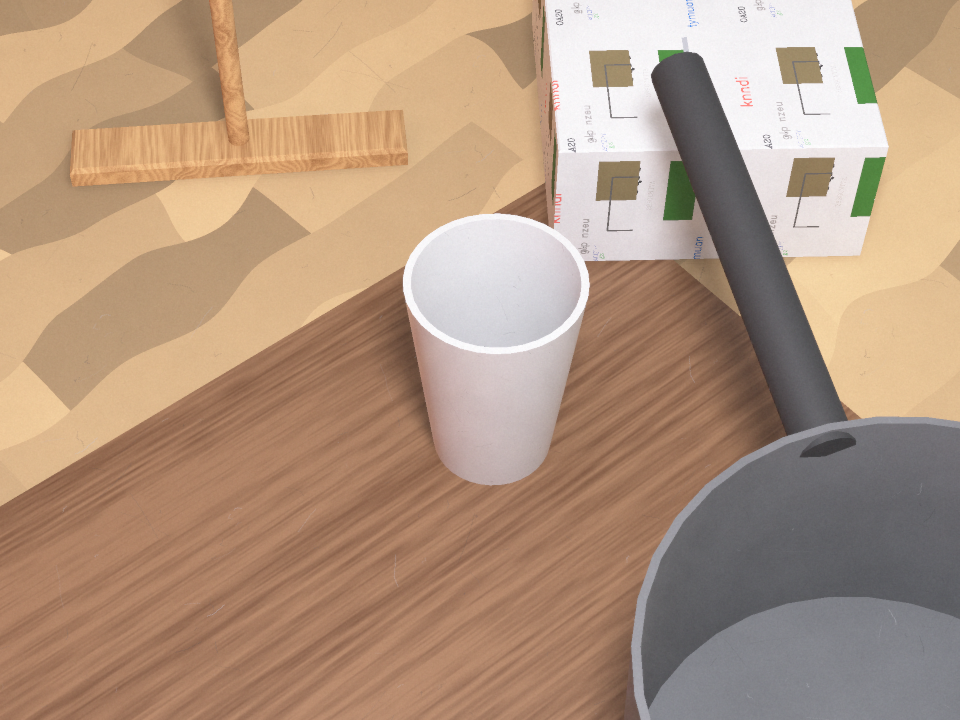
- the box at x=766, y=95 range from camera: 783mm
- depth of the cup at x=494, y=307: 729mm
- the point at x=411, y=608 depth value: 700mm
- farther object (the point at x=724, y=217 | the point at x=660, y=25): the point at x=660, y=25
- estimated depth of the point at x=789, y=336: 632mm
- dist the point at x=411, y=608 to the cup at x=494, y=307: 128mm
- camera range to the point at x=6, y=551: 715mm
